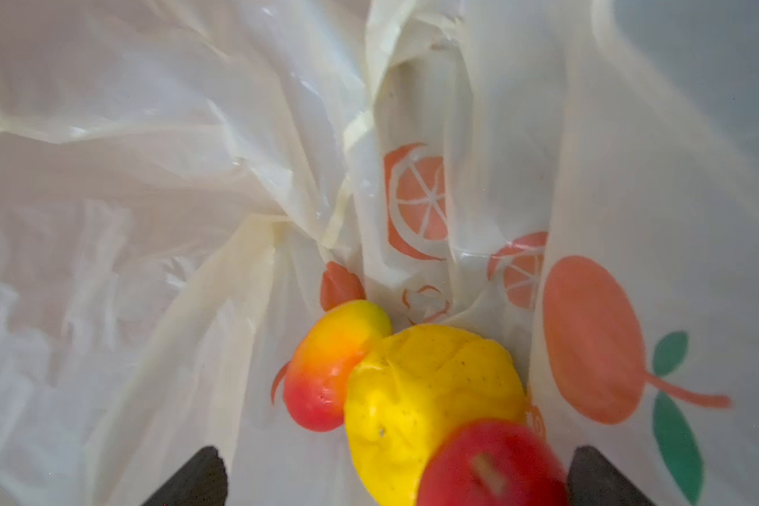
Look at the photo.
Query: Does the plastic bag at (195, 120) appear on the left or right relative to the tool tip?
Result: Left
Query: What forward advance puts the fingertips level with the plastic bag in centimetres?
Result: 11.9 cm
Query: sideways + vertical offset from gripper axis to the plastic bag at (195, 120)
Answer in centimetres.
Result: 9.1 cm left, 5.7 cm up
